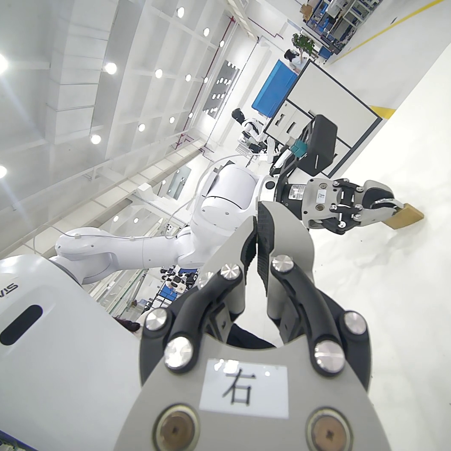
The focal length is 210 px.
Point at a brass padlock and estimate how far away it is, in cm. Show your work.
Pixel: (405, 215)
Opposite edges: (393, 229), (416, 209)
Size in pixels = sqrt((416 - 393)^2 + (229 - 209)^2) = 30 px
Real size ≈ 4.0 cm
Depth = focal length * real size / size in pixels = 210 * 4.0 / 30 = 28.0 cm
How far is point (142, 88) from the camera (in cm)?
366.2
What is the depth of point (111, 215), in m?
4.34
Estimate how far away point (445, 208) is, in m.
0.23
